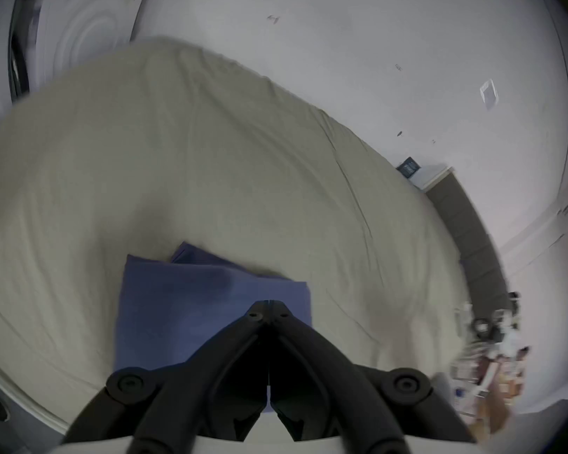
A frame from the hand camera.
Q: For this image, determine the depth of the spot at pixel [438, 208]. I need it in meters. Round it. Number only.
A: 1.06
Q: Roughly how far is the spot at pixel [217, 200] from the spot at pixel [314, 71] in the actual scene? I need it in meters. Round it. Number only.
A: 0.90
Q: What distance separates the spot at pixel [428, 263] from the camera? I need it in meters. Round it. Number only.
A: 0.56
Q: For this image, determine the depth of the spot at pixel [217, 200]. I need it in meters. Round it. Number only.
A: 0.29
Q: Under 1 metre from the camera, the spot at pixel [342, 195]? True or false?
A: true
Q: How far is the spot at pixel [146, 141] from where the picture was taken? I need it in meters. Round it. Number only.
A: 0.27
Q: The spot at pixel [314, 71] or the spot at pixel [142, 316]: which one is farther away from the camera?
A: spot at pixel [314, 71]
